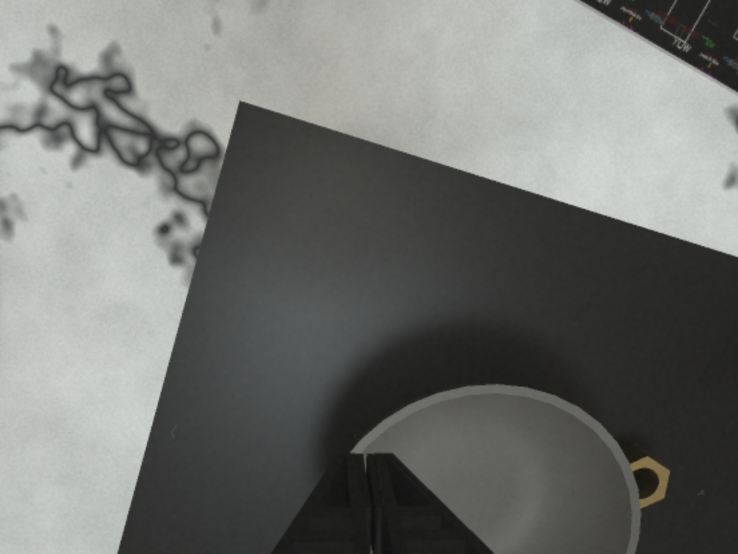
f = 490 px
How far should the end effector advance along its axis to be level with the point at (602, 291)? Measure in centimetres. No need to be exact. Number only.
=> 8
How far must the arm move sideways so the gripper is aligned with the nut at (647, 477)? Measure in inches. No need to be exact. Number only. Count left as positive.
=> -5
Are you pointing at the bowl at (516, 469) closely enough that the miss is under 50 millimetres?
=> no
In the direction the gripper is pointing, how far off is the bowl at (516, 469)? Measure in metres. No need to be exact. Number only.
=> 0.07
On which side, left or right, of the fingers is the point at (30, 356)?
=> left
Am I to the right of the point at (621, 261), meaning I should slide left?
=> no
